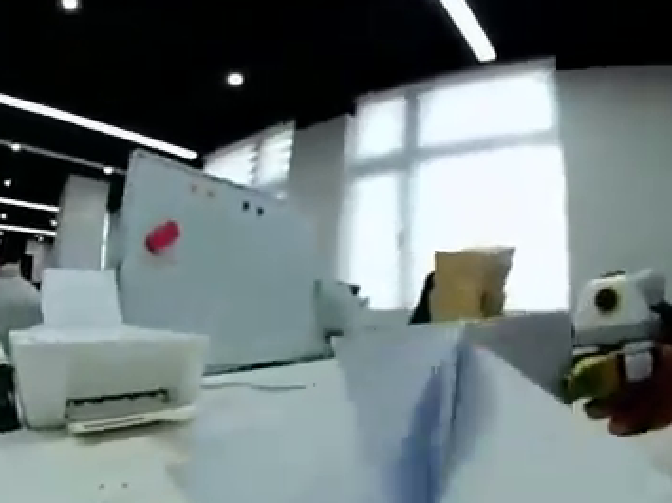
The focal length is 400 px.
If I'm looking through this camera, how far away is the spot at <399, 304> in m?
The estimated depth of the spot at <399, 304> from the camera is 2.81 m.
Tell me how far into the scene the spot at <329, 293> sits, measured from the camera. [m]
From where the picture was taken, the spot at <329, 293> is about 2.54 m away.
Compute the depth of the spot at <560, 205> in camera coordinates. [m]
The distance from the camera to the spot at <560, 205> is 2.18 m.
